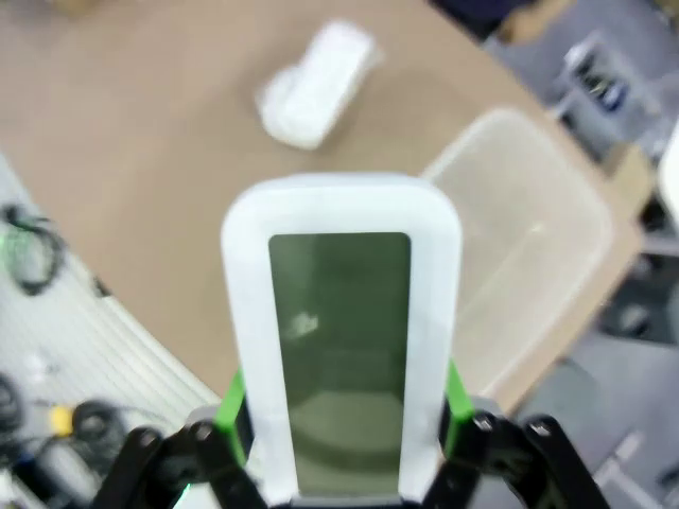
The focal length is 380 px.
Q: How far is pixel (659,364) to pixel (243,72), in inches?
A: 85.1 inches
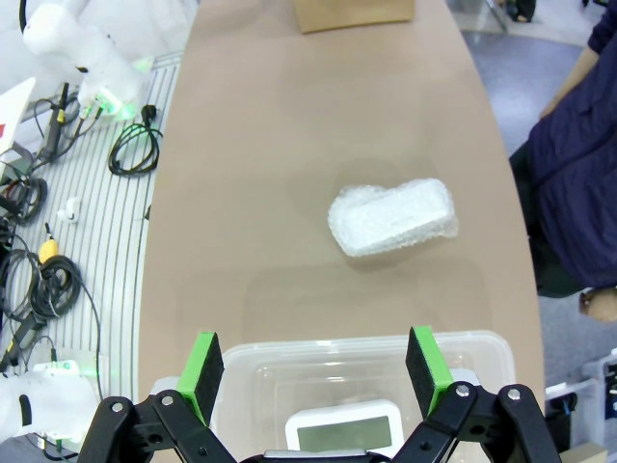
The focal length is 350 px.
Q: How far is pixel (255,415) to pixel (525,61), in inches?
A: 89.4 inches
